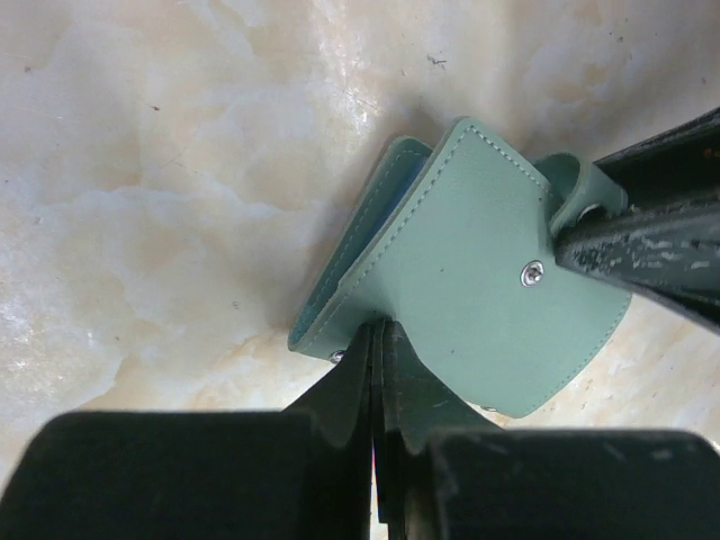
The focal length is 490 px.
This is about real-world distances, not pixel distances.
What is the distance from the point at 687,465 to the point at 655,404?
0.915 feet

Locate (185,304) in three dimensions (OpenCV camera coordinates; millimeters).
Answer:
(-48, 10, 137)

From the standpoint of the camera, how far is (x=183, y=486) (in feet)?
0.103

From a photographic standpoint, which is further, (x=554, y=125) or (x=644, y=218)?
(x=554, y=125)

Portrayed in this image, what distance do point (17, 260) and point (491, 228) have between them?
0.121 m

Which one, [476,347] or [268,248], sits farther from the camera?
[476,347]

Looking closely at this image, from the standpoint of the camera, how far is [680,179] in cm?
14.4

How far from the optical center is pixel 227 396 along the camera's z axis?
0.155 meters

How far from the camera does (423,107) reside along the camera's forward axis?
137mm

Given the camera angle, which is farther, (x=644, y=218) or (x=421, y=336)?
(x=421, y=336)

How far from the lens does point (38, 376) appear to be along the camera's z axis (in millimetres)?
131

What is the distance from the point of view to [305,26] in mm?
117

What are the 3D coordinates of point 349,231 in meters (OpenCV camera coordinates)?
(-0.003, -0.012, 0.145)

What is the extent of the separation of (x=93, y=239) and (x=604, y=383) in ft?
0.742

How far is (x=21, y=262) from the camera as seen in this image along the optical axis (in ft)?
0.386

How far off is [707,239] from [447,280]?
0.068 meters

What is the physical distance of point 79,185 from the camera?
4.52 inches
